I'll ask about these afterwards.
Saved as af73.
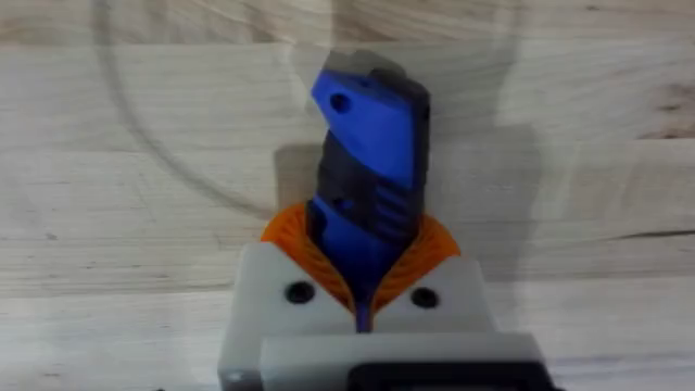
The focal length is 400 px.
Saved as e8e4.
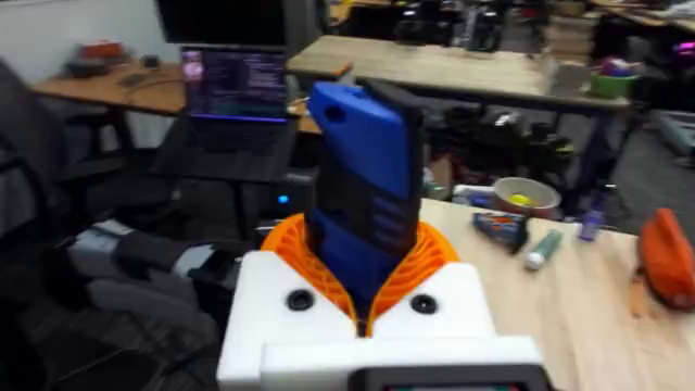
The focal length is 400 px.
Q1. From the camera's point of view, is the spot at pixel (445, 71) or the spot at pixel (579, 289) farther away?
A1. The spot at pixel (445, 71)

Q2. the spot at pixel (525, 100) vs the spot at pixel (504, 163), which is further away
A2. The spot at pixel (504, 163)

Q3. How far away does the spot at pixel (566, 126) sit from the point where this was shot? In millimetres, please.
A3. 3598 mm

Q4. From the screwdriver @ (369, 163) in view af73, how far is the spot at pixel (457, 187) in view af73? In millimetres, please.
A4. 55 mm

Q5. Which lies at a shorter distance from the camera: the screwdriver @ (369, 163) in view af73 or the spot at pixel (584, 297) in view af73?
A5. The screwdriver @ (369, 163) in view af73

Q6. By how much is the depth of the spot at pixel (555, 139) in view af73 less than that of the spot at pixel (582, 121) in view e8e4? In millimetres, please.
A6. 3537 mm

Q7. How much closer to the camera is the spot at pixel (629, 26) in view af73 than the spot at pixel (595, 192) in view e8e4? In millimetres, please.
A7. 2084 mm

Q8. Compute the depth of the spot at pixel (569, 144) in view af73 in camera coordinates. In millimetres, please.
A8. 187 mm

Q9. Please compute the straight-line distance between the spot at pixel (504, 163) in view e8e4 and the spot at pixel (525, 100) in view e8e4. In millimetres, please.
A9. 659 mm

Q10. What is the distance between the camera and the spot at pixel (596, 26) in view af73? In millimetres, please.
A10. 159 mm

